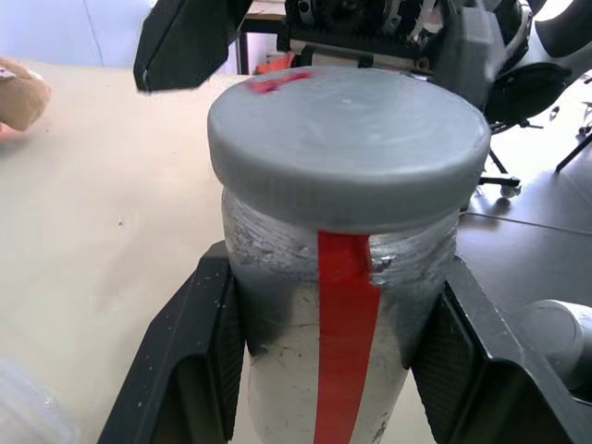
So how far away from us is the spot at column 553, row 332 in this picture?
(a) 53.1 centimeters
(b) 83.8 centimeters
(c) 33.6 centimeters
(c)
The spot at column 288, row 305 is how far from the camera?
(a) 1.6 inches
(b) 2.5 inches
(b)
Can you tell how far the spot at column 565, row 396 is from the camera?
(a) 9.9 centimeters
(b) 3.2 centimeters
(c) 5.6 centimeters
(c)
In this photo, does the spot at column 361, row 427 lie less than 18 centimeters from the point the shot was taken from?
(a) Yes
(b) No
(a)
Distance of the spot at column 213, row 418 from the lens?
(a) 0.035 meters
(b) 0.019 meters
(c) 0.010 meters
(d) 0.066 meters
(d)
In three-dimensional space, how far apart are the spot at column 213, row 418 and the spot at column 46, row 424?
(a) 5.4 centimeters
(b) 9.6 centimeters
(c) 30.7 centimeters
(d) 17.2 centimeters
(d)
